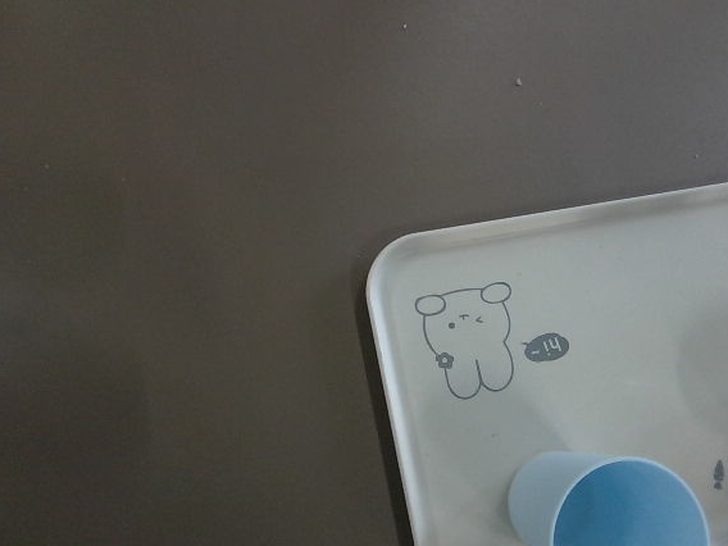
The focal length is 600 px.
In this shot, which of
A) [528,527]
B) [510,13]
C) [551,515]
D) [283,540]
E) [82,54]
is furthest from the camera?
[510,13]

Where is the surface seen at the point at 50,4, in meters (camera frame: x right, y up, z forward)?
(-0.182, 0.156, 0.350)

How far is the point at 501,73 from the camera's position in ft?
1.25

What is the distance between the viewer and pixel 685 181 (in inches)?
15.15

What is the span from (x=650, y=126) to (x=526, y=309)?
15.2 centimetres

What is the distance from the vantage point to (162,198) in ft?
1.12

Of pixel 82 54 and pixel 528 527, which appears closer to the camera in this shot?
pixel 528 527

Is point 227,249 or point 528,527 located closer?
point 528,527

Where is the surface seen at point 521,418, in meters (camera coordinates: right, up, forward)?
(0.092, -0.085, 0.348)

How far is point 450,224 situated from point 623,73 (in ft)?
0.53

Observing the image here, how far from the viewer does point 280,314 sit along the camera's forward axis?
34.1 cm

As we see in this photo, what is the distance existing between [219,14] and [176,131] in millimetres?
78

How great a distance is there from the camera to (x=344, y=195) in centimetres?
35.6

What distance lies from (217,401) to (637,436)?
0.25 metres

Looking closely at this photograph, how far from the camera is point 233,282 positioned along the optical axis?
0.34 metres

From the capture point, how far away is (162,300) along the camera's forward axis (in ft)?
1.10

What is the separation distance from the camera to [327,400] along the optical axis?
33.7cm

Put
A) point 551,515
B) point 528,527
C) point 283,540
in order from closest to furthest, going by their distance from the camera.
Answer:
point 551,515
point 528,527
point 283,540

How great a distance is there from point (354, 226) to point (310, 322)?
0.204ft

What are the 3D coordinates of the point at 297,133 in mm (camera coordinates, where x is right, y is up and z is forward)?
(-39, 83, 357)

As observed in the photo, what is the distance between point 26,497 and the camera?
312 mm

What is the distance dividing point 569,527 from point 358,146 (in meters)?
0.26

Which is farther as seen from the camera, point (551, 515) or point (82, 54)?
point (82, 54)
